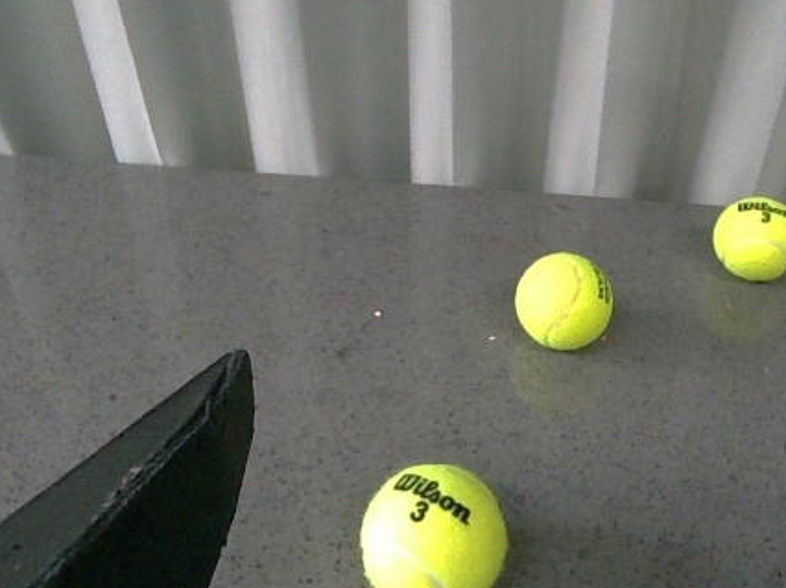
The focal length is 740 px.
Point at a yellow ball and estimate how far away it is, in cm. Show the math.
Location: (434, 529)
Endpoints: (360, 541), (506, 541)
Span in the image = 506 - 360 = 146 px
True span ≈ 6.6 cm
Distance = focal length · true span / span in the image = 740 · 6.6 / 146 = 33.5 cm
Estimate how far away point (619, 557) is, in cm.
37.7
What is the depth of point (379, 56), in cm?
67.6
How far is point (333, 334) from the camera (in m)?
0.519
